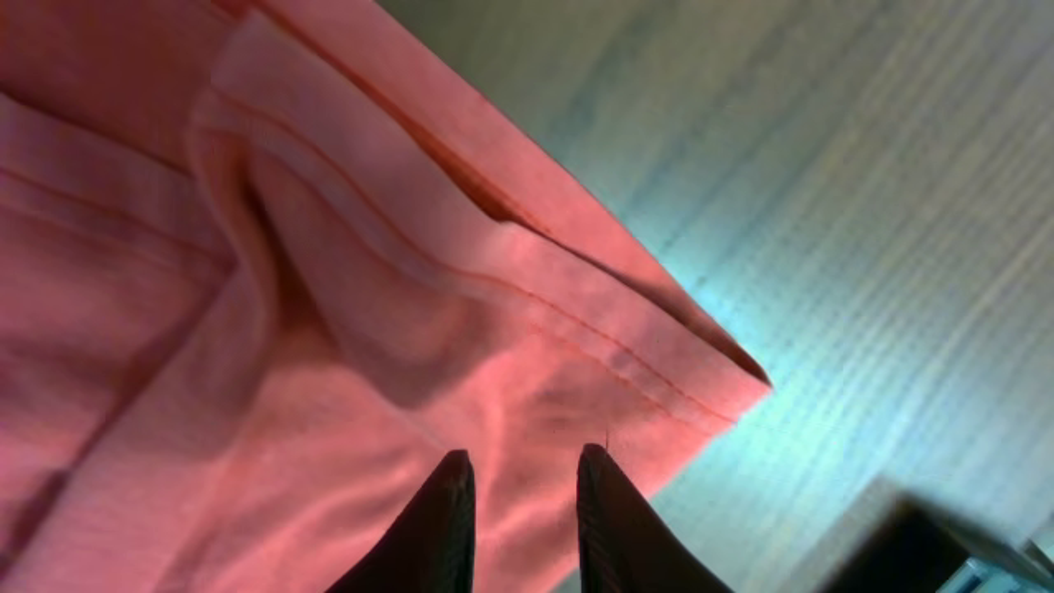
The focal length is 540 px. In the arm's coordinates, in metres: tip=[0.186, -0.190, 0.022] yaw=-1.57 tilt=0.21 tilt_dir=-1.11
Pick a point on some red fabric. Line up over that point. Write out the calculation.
Red fabric: pixel (323, 297)
Spot straight below the gripper: (494, 394)
Gap right in the picture ≈ -0.036 m
Gap up in the picture ≈ 0.027 m
Picture right, in the arm's axes = (cos(yaw), sin(yaw)) = (cos(-1.57), sin(-1.57)) = (0.001, -1.000)
Picture up, in the arm's axes = (-sin(yaw), cos(yaw)) = (1.000, 0.001)
Move = gap right × picture right + gap up × picture up = -0.036 × (0.001, -1.000) + 0.027 × (1.000, 0.001) = (0.027, 0.036) m
Goal = tip + move = (0.186, -0.190) + (0.027, 0.036) = (0.213, -0.154) m
Length of the move = √(0.027² + 0.036²) = 0.045 m
Lined up before the move (within 0.02 m)? 0.045 ≥ 0.02, so no
